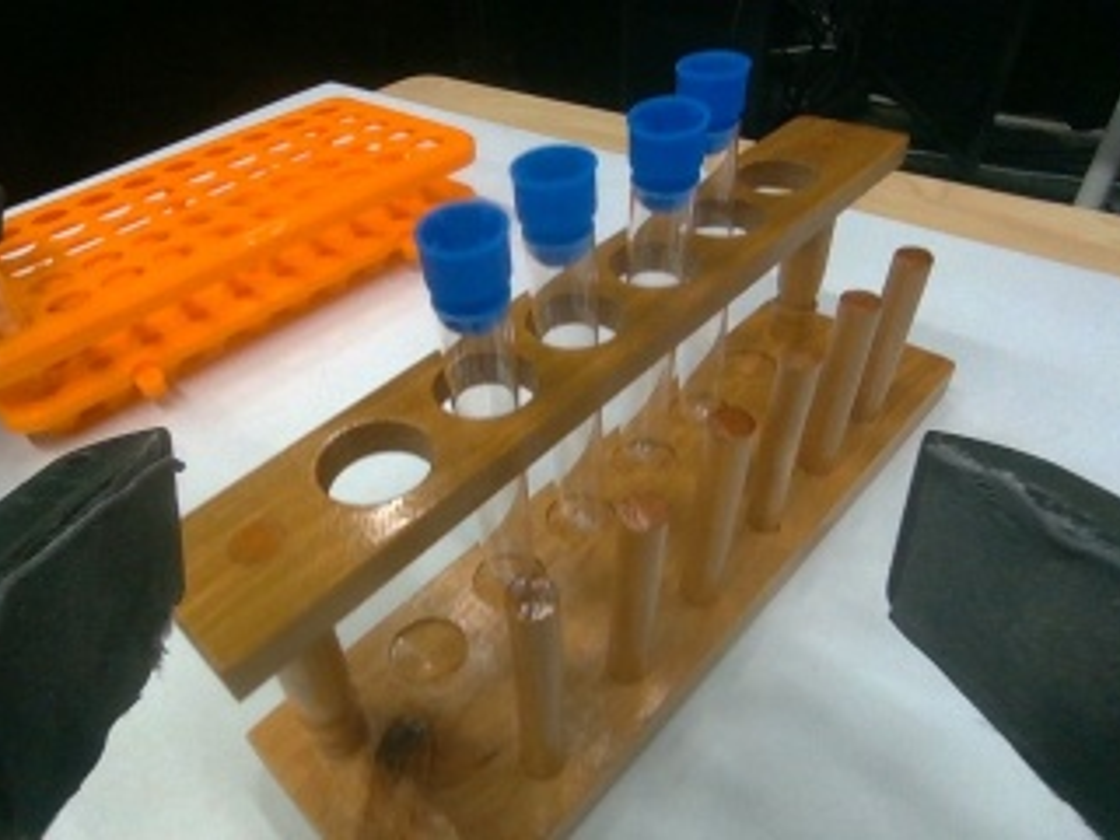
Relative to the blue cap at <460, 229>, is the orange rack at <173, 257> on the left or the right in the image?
left
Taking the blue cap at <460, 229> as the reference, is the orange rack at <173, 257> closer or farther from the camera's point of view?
farther
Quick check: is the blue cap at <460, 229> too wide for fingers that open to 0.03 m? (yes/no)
No.
